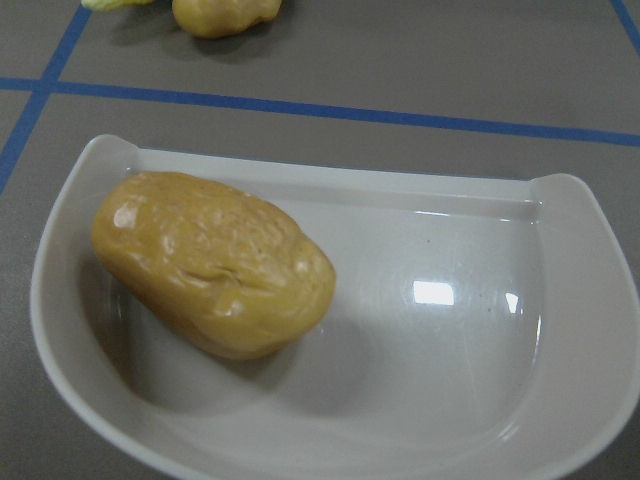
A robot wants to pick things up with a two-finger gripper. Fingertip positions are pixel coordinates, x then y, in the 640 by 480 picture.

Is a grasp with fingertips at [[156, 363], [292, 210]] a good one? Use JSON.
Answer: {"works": true}

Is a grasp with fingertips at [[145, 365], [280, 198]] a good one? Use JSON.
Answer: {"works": true}

